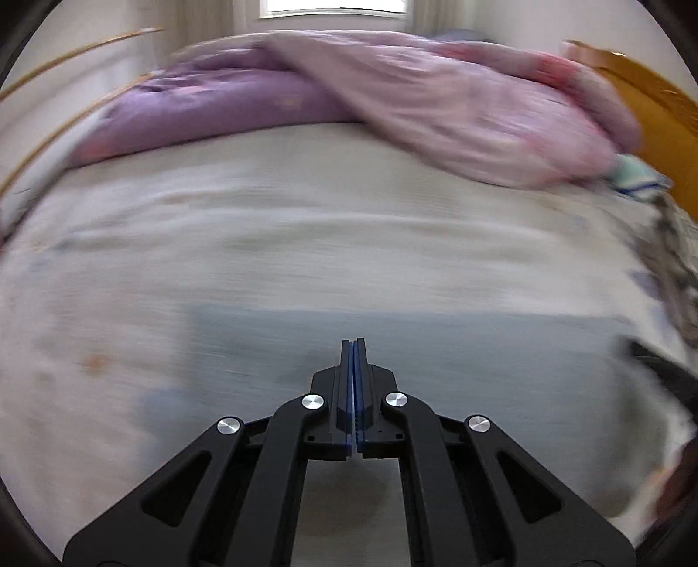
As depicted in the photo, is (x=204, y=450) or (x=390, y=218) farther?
(x=390, y=218)

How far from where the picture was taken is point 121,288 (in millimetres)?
182

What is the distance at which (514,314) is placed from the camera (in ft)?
0.618

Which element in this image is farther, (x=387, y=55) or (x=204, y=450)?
(x=387, y=55)

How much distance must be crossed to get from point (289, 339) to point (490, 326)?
147 mm

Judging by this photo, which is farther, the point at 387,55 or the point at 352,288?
the point at 387,55

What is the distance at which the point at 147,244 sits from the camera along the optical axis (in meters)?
0.218

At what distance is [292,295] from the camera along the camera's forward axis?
19.5cm

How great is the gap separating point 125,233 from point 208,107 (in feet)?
0.927

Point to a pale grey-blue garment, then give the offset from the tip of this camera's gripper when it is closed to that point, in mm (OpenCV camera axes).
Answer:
(436,349), offset (57, 10, 36)

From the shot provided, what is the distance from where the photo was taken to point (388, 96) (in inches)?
14.47

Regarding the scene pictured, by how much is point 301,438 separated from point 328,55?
558 mm

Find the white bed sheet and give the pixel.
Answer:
(261,244)

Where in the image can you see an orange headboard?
[655, 109]

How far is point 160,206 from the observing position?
258mm

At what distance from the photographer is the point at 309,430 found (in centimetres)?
7.0

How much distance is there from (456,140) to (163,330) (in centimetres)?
43.5

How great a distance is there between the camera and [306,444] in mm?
65

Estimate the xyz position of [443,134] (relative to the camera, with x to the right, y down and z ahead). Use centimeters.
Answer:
(14.3, -22.6, 35.0)

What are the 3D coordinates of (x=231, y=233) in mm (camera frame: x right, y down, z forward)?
(-113, -45, 232)
